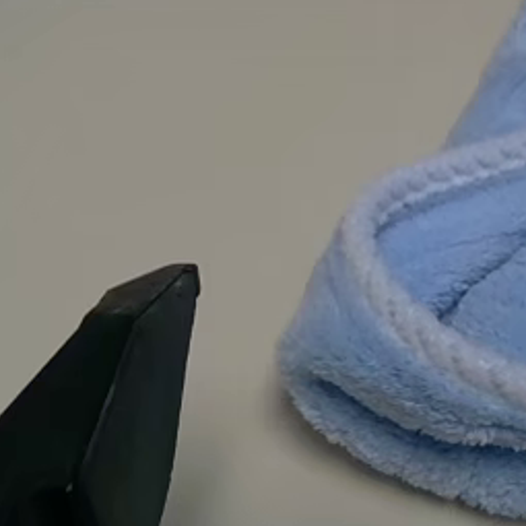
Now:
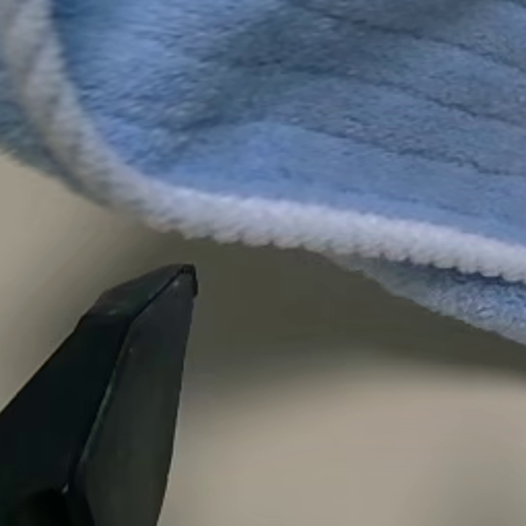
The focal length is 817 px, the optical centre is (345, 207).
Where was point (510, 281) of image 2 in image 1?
moved
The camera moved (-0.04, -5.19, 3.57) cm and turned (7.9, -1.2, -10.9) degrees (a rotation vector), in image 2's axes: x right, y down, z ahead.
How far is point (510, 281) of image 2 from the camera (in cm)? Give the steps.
Same point in image 1: it moved, so can't triangulate
Depth ≈ 18.9 cm
